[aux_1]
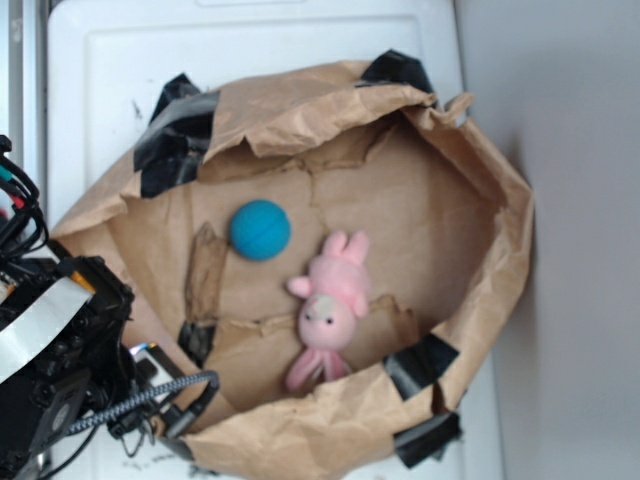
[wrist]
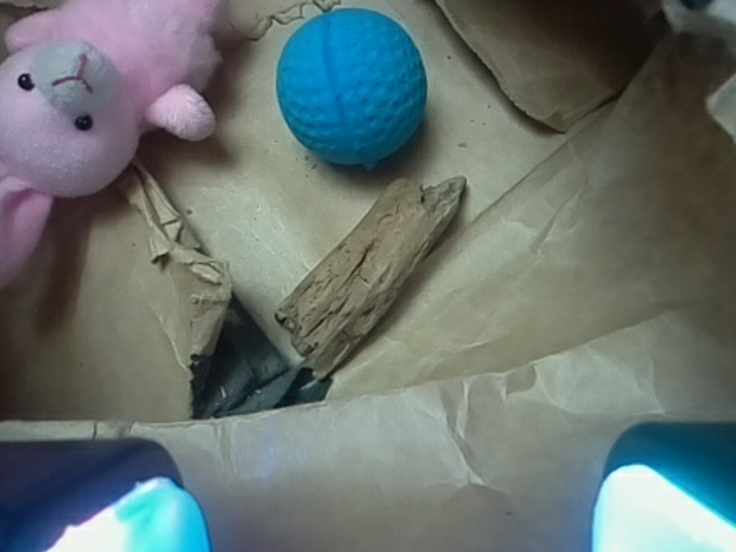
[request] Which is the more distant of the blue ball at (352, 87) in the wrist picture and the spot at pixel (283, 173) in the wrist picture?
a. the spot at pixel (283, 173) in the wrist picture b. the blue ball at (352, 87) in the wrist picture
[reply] a
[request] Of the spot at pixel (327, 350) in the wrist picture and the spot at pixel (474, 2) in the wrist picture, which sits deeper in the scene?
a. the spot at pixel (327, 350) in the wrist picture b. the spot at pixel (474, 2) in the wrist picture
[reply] b
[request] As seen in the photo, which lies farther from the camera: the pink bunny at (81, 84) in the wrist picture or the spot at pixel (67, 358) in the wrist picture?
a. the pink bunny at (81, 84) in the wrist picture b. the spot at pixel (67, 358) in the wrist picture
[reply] b
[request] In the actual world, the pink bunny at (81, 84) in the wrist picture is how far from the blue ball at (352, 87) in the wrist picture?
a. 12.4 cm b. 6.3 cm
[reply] b
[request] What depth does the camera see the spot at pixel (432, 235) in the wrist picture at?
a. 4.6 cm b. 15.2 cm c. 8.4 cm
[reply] b
